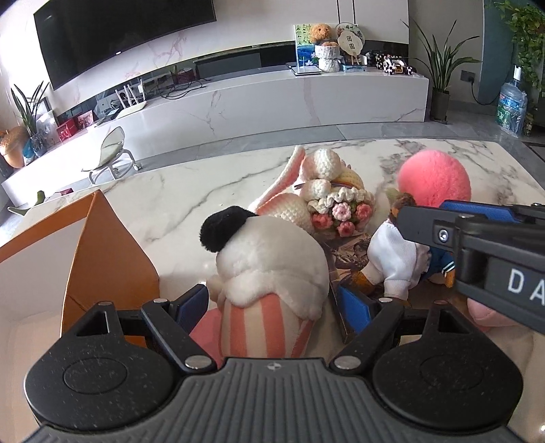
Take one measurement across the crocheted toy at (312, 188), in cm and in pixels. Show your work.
True size ≈ 8.4 cm
Opposite edges: (279, 176), (373, 210)
Apparent size = √((373 − 279)² + (210 − 176)²) = 100 px
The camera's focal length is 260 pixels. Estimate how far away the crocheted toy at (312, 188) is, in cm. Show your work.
Distance = focal length × true size / apparent size = 260 × 8.4 / 100 = 21.8 cm
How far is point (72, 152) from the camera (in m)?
1.243
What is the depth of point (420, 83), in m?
1.139
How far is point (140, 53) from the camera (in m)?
1.118
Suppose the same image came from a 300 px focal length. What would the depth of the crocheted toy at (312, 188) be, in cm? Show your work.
Distance = focal length × true size / apparent size = 300 × 8.4 / 100 = 25.2 cm
